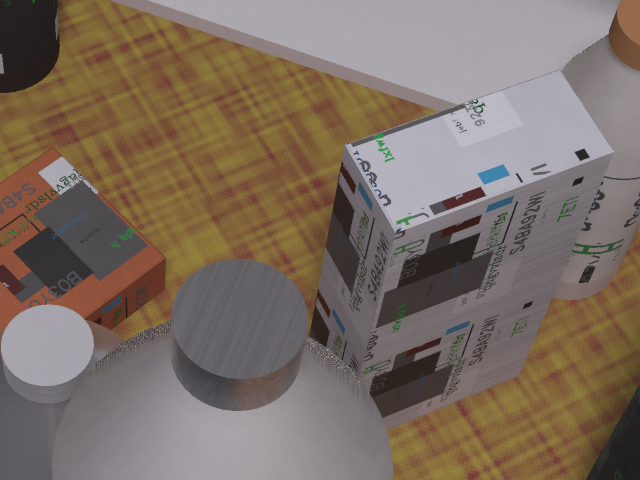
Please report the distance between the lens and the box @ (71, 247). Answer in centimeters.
Roughly 70.2cm from the viewpoint.
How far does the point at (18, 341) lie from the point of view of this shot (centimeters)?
Around 55.2cm.
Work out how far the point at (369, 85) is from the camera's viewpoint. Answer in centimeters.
Approximately 79.3cm.
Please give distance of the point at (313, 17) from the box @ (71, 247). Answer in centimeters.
approx 17.8cm
